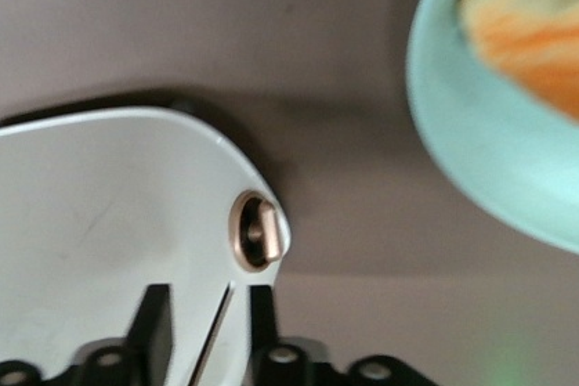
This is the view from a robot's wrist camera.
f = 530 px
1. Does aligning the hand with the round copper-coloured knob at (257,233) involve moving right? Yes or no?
Yes.
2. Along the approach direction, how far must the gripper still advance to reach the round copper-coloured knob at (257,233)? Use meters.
~0.102 m.
